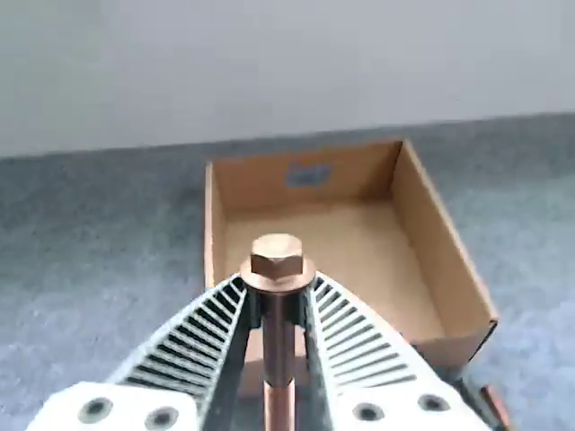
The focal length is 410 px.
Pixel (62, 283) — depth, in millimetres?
Depth: 340 millimetres.
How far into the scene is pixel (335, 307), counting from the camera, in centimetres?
The depth is 9.8 centimetres.
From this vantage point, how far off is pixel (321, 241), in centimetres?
Around 37.0 centimetres.
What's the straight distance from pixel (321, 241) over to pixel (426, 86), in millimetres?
approx 236 millimetres
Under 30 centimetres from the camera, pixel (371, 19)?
No.
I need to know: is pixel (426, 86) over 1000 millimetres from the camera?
No.
